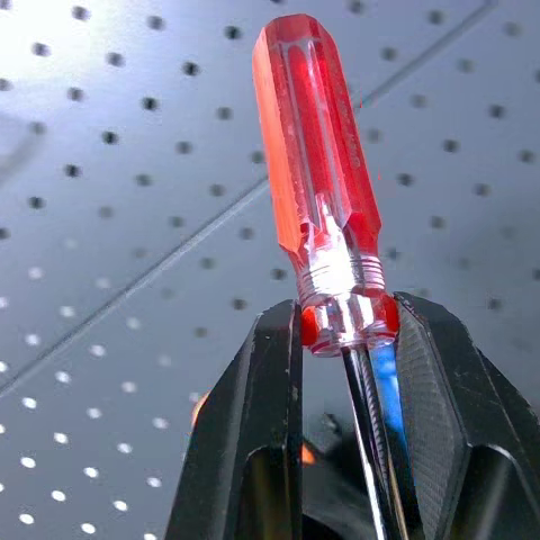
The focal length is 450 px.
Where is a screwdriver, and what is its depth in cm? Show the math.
Location: (324, 203)
Edges: (297, 288), (382, 269)
Size in the image = √((382 - 297)² + (288 - 269)²) = 87 px
Real size ≈ 2.0 cm
Depth = focal length × real size / size in the image = 450 × 2.0 / 87 = 10.3 cm
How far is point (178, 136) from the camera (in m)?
0.231
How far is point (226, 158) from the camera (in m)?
0.232
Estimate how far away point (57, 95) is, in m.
0.230
